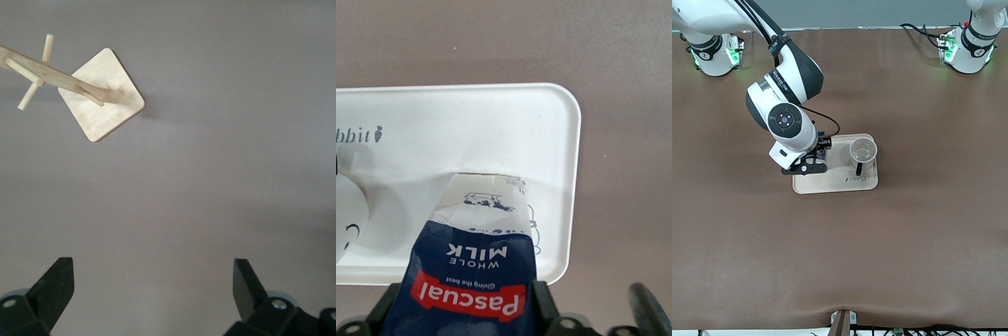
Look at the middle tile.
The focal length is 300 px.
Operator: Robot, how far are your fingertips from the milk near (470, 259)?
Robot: 2.9 centimetres
